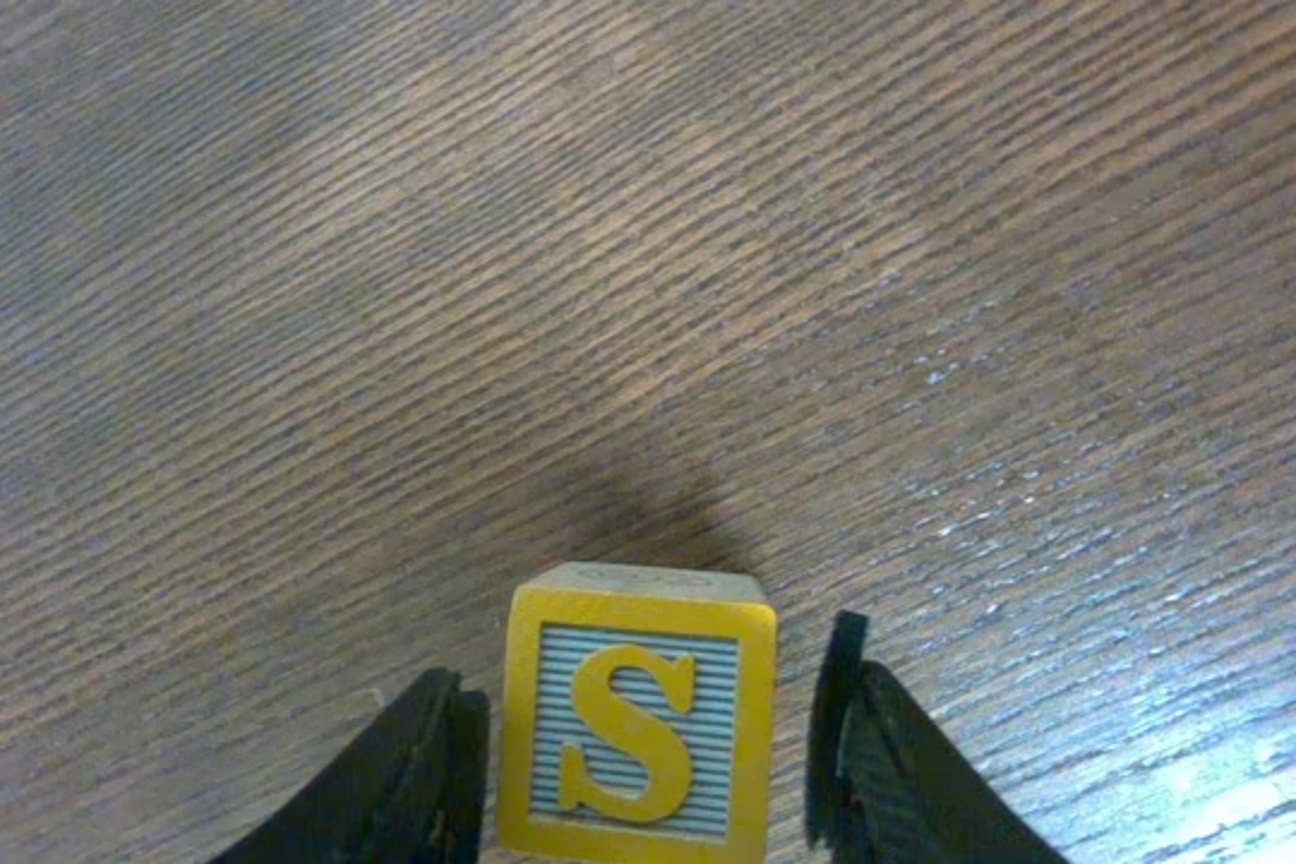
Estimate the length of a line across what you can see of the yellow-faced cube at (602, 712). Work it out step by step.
Real size ≈ 3.0 cm
Edge pixels: (504, 707), (772, 722)
Size in the image = √((772 − 504)² + (722 − 707)²) = 268 px
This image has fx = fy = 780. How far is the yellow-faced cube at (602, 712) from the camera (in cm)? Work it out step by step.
Distance = focal length × real size / size in the image = 780 × 3.0 / 268 = 8.7 cm
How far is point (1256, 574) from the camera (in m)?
0.11
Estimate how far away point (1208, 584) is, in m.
0.11
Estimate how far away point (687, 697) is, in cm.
8.6
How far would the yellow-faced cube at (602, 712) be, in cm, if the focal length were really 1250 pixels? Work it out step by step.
Distance = focal length × real size / size in the image = 1250 × 3.0 / 268 = 14.0 cm
